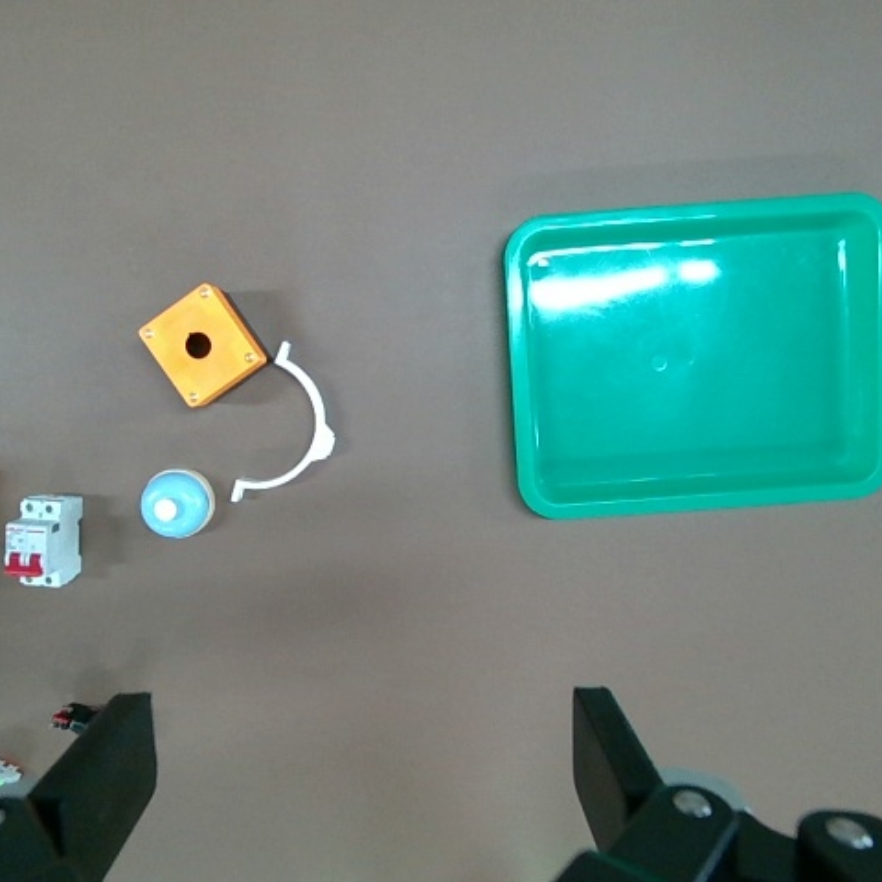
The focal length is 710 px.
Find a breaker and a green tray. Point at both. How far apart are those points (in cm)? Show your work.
Breaker: at (45, 559), depth ≈ 60.3 cm
Green tray: at (702, 348), depth ≈ 64.0 cm
Offset across the image ≈ 60.5 cm
Depth offset = 64.0 − 60.3 = 3.7 cm
Distance = √(offset across the image² + depth offset²) = √(60.5² + 3.7²) = 60.6 cm
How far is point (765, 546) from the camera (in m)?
0.658
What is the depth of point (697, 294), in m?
0.635
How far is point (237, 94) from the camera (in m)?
0.625
